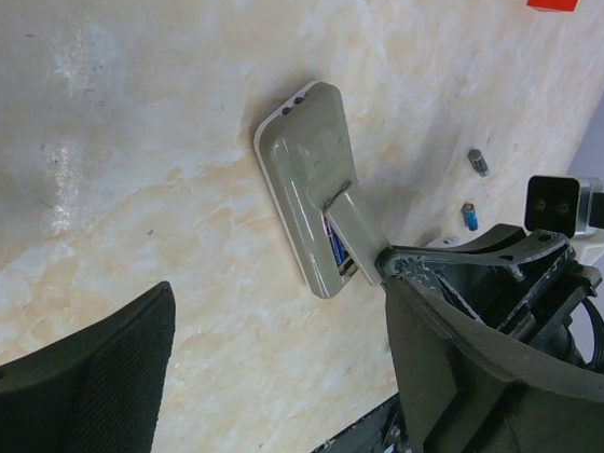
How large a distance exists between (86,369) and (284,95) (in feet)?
0.530

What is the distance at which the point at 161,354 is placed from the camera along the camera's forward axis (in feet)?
0.407

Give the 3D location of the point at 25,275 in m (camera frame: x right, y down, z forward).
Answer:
(-0.096, 0.017, 0.157)

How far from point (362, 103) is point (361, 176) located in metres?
0.049

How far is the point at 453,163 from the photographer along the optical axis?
38.8 centimetres

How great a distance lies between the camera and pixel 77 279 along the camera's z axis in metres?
0.173

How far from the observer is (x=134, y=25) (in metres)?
0.150

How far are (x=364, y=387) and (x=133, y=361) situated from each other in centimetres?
39.1

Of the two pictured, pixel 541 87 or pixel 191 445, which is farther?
pixel 541 87

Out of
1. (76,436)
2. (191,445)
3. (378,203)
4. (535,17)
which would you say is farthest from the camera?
(535,17)

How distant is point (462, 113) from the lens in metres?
0.359

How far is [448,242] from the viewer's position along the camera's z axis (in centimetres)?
40.8

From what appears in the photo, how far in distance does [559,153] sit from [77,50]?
0.651m

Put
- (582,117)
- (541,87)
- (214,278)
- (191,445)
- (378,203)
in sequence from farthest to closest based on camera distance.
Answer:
(582,117)
(541,87)
(378,203)
(191,445)
(214,278)

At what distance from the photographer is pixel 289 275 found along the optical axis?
27.8 cm

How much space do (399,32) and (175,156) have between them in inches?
5.93

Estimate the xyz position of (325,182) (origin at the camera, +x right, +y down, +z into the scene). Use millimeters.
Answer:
(11, -21, 228)

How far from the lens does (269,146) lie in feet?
0.657

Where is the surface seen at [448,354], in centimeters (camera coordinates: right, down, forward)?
(3.1, 2.7, 9.9)

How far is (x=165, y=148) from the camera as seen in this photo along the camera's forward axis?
17.8 cm

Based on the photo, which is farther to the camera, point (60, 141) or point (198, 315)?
point (198, 315)

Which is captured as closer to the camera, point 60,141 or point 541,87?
point 60,141

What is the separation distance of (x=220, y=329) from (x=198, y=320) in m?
0.020
